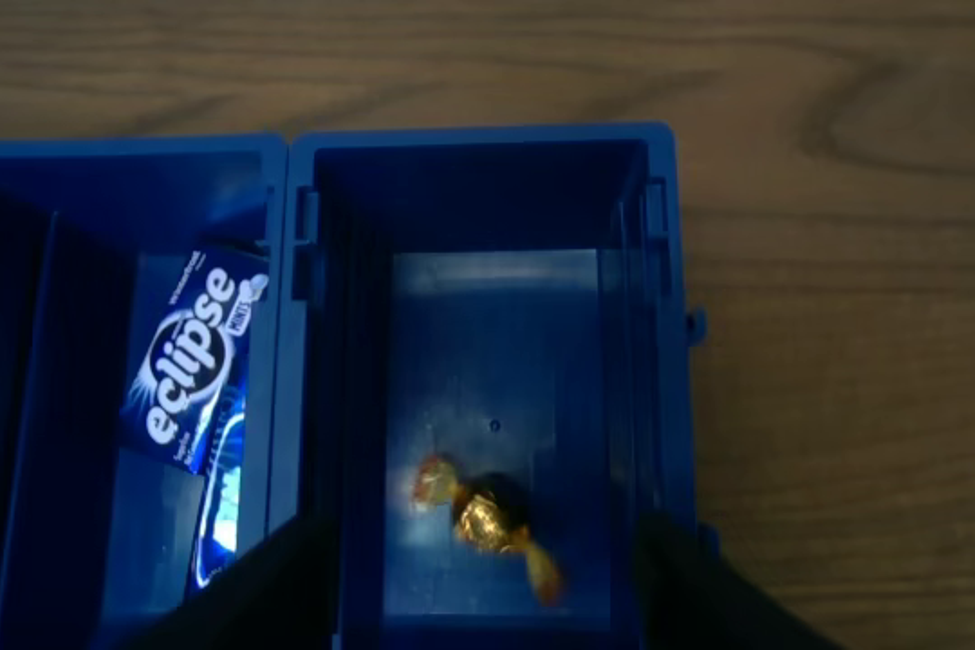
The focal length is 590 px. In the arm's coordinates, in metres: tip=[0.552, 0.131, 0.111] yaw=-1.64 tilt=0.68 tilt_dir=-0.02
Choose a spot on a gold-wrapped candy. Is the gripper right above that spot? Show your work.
Gold-wrapped candy: pixel (495, 511)
Going straight down, the gripper lands at: (506, 475)
Offset right in the image ≈ -0.003 m
Offset up in the image ≈ -0.012 m
Image right, in the arm's axes = (cos(yaw), sin(yaw)) = (cos(-1.64), sin(-1.64)) = (-0.069, -0.998)
Image up, in the arm's axes = (-sin(yaw), cos(yaw)) = (0.998, -0.069)
Move = offset right * image right + offset up * image up = -0.003 * (-0.069, -0.998) + (-0.012) * (0.998, -0.069) = (-0.012, 0.004) m
Target = tip + move = (0.552, 0.131) + (-0.012, 0.004) = (0.540, 0.135) m
Length of the move = sqrt((-0.012)^2 + 0.004^2) = 0.013 m
Lined up (within 0.02 m)? 0.013 < 0.02, so yes
